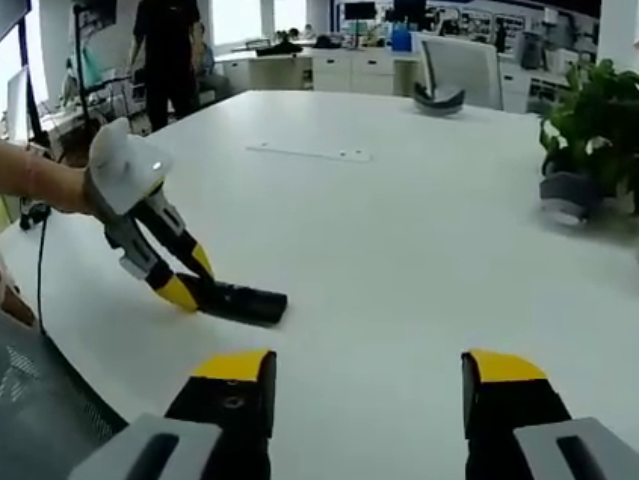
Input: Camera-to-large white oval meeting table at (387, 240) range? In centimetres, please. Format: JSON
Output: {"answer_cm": 41.3}
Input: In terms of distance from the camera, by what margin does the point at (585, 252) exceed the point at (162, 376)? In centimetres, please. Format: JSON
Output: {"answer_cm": 6.6}
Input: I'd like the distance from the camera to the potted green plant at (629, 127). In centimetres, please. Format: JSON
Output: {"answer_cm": 28.3}
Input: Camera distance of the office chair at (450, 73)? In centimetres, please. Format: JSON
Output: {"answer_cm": 118.6}
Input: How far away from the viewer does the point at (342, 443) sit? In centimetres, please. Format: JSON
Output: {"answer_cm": 21.7}
